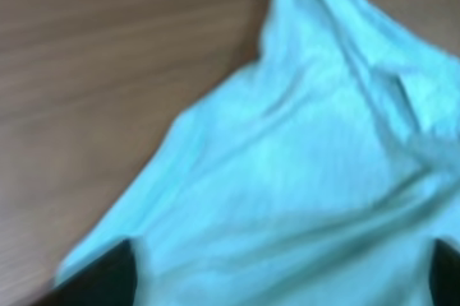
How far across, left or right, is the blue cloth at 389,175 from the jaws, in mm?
83 millimetres right
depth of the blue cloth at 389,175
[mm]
336 millimetres
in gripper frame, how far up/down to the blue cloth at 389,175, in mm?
122 millimetres down
